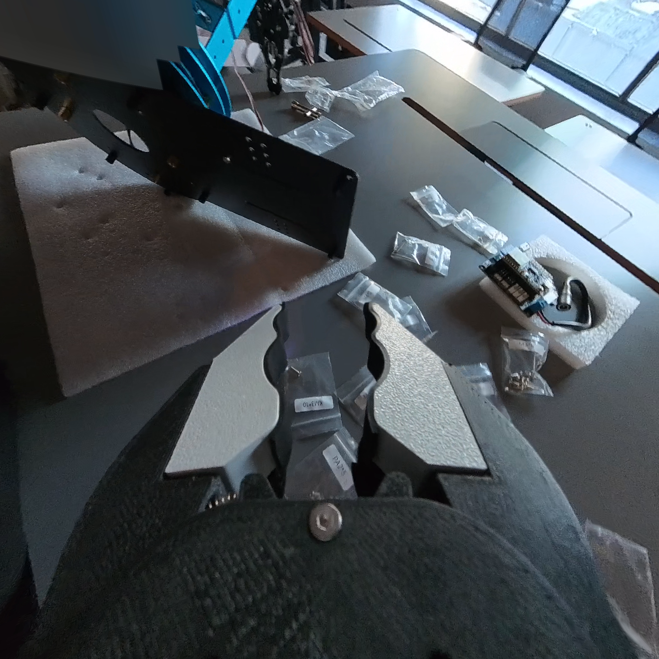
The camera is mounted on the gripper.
Q: Is the dark table at pixel [428, 142] in front of the white foam sheet at pixel [142, 267], as seen from the camera?
A: No.
Q: how far away is the circuit board at pixel [513, 278] from the camera in this shot
[inches] No need to be exact.
A: 11 inches.
Q: Compute the norm of the vector from the plate at pixel [249, 185] to the dark table at pixel [428, 142]. [inches] No need to be exact.
A: 13 inches.
Q: How far back from the lens is the plate at pixel [249, 185]? [inches] No need to be exact.
A: 9 inches.
Q: What depth does the camera see point [619, 416] at? [inches] No need to be exact.
A: 9 inches.
Q: From where this photo was taken, how far away is point [336, 358]? [inches] No need to be exact.
A: 9 inches.
Q: Could you estimate how much farther point [509, 21] is from the camera than point [652, 161]? [inches] No need to be exact.
A: 21 inches.
Q: Tell me: point [530, 138] or point [631, 27], which is nearer the camera?
A: Point [530, 138].
